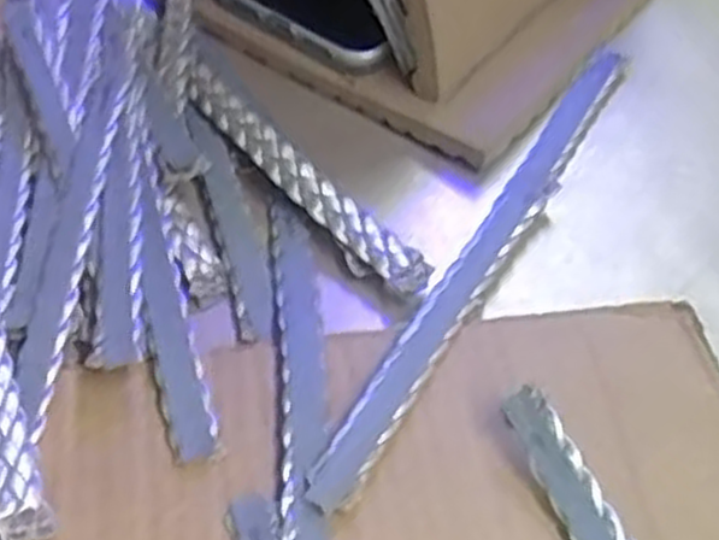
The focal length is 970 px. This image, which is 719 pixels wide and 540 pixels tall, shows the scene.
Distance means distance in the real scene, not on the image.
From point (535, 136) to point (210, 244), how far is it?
119mm

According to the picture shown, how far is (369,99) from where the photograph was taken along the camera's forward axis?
338 mm

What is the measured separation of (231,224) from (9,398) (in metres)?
0.086

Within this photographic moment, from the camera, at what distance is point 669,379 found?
0.275 metres

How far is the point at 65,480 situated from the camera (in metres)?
0.251

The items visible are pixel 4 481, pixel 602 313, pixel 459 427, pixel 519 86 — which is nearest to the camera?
pixel 4 481

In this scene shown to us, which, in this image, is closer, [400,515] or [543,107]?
[400,515]

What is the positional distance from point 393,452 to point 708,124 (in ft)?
0.571

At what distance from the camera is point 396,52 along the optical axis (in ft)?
1.099

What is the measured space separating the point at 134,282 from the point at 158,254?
11 mm

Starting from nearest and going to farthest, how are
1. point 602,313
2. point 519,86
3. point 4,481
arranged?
point 4,481, point 602,313, point 519,86

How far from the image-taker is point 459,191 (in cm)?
32.3

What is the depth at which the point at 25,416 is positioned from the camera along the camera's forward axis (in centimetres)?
25.3

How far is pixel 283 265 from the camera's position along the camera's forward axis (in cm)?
29.2

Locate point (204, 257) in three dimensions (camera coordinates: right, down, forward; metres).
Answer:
(-0.048, -0.004, 0.297)

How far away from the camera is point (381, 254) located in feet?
0.955

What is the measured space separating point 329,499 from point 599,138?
167 mm

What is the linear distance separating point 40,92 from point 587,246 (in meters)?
0.182

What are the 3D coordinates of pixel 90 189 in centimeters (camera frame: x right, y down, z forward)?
(-8.0, -2.4, 28.6)

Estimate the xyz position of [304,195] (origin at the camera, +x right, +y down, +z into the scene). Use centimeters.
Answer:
(-1.7, -2.3, 30.2)

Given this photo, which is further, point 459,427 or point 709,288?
point 709,288

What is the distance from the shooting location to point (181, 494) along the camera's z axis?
0.822 feet
